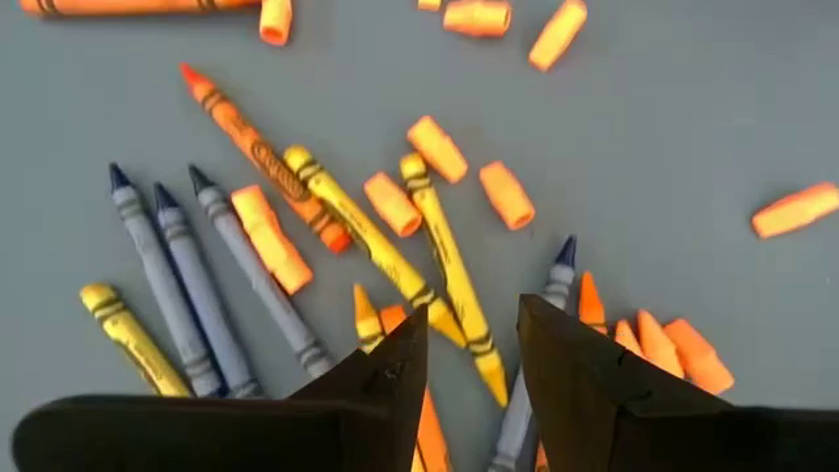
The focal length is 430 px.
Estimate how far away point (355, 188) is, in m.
0.157
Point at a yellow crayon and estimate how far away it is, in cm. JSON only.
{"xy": [412, 165], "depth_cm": 15.2}
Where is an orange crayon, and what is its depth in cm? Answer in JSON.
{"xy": [207, 96], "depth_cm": 15.4}
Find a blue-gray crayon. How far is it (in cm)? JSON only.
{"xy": [185, 333], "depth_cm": 14.4}
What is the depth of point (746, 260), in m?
0.157
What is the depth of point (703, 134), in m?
0.163
